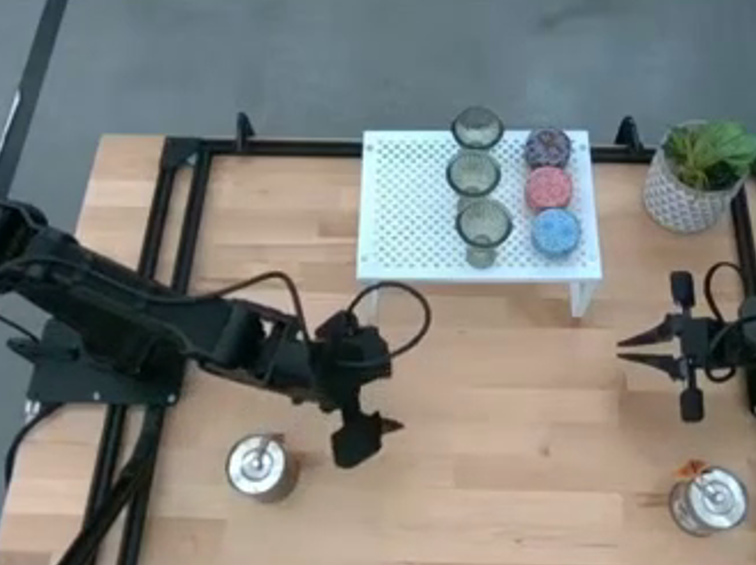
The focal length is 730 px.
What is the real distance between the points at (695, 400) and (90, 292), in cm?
67.8
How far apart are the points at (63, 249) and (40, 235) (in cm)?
2.4
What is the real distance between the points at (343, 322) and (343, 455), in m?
0.16
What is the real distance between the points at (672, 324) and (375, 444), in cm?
40.1
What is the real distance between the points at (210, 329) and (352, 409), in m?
0.20
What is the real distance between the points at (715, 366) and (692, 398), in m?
0.06
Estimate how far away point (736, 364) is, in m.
0.90
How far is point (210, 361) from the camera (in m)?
0.73
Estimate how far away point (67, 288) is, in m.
0.68
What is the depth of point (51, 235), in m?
0.67
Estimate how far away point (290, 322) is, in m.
0.76
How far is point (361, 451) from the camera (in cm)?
80.4
